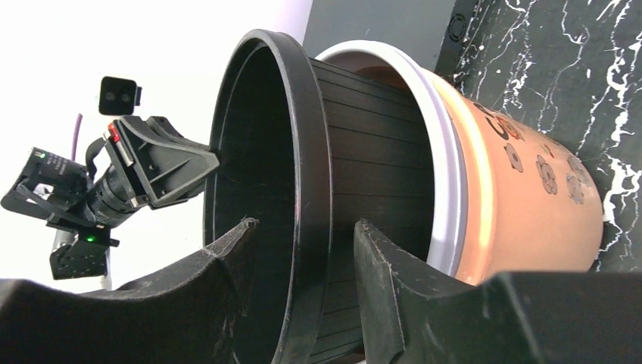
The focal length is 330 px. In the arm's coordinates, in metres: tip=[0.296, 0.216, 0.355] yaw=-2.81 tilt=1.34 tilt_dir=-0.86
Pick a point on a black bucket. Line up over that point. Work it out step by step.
Black bucket: at (319, 144)
Going straight down, the gripper lands at: (595, 245)
Offset right in the picture ≈ 0.019 m, after correcting for the viewing angle (in raw pixels, the point is left of the landing spot)
Offset up in the picture ≈ 0.031 m
Picture right, in the arm's axes = (cos(yaw), sin(yaw)) = (cos(-2.81), sin(-2.81)) = (-0.946, -0.326)
Picture up, in the arm's axes = (-sin(yaw), cos(yaw)) = (0.326, -0.946)
Move = offset right × picture right + offset up × picture up = 0.019 × (-0.946, -0.326) + 0.031 × (0.326, -0.946) = (-0.008, -0.036) m
Goal = tip + move = (0.296, 0.216) + (-0.008, -0.036) = (0.288, 0.180) m
Length of the move = √((-0.008)² + (-0.036)²) = 0.037 m
Lined up before moving (within 0.02 m)? 0.037 ≥ 0.02, so no
